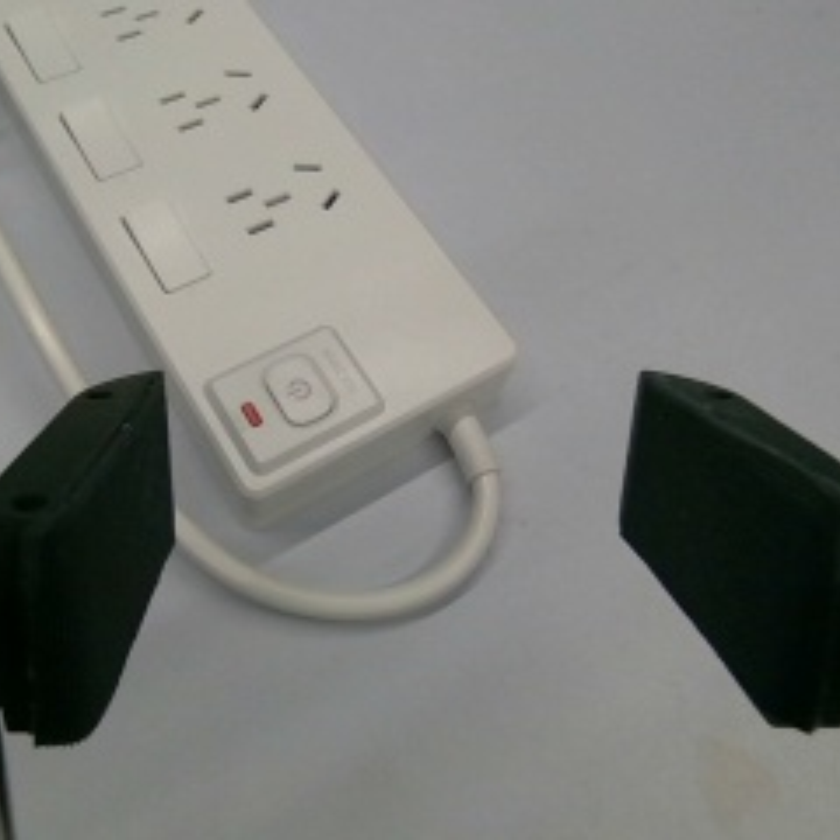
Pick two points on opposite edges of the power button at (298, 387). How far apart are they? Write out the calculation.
Physical size: about 1.8 cm
Edge pixels: (281, 361), (318, 417)
Size in the image = sqrt((318 - 281)^2 + (417 - 361)^2) = 67 px
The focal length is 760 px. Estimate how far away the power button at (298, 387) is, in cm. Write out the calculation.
Depth = focal length * physical size / size in the image = 760 * 1.8 / 67 = 20.4 cm
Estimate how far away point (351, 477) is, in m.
0.209
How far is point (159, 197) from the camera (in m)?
0.218
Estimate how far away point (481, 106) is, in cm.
28.3
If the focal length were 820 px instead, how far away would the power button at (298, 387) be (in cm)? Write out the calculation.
Depth = focal length * physical size / size in the image = 820 * 1.8 / 67 = 22.0 cm
